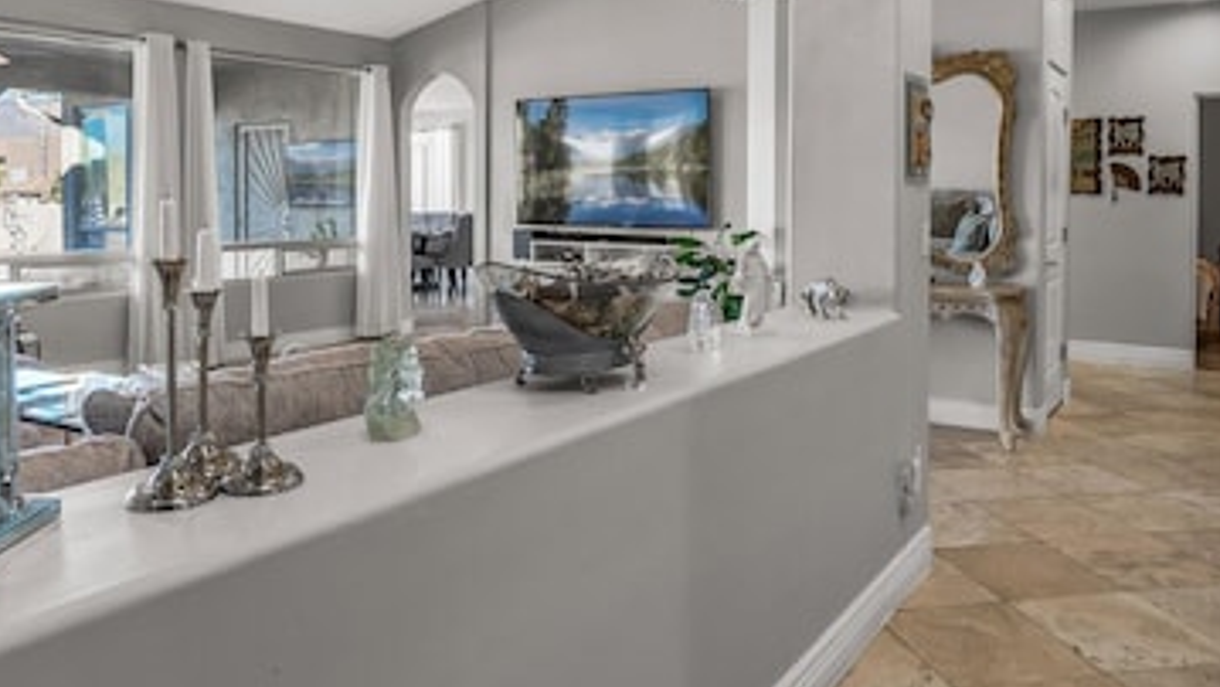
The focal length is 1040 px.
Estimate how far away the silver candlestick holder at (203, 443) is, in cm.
125.5
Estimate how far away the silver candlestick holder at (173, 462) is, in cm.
121.8
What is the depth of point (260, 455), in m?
1.290
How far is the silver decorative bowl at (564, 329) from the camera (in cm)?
189.3
